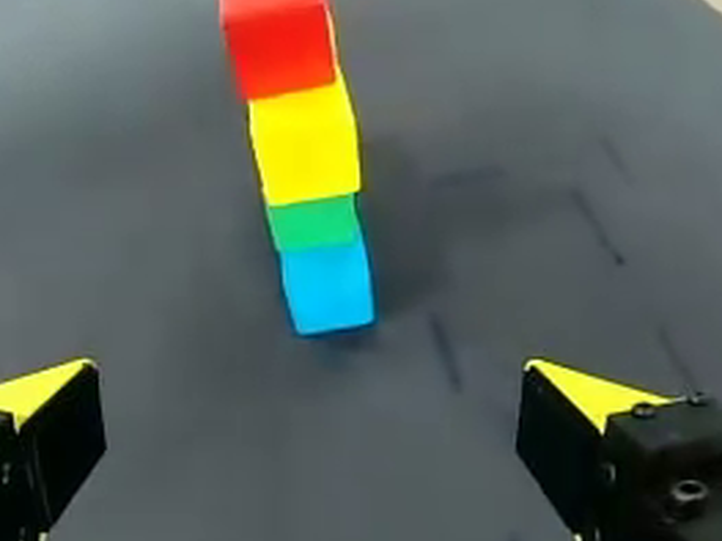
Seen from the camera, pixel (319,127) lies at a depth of 6.4 in.
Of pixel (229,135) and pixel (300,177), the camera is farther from pixel (229,135).
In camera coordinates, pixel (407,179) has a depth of 10.7 in.
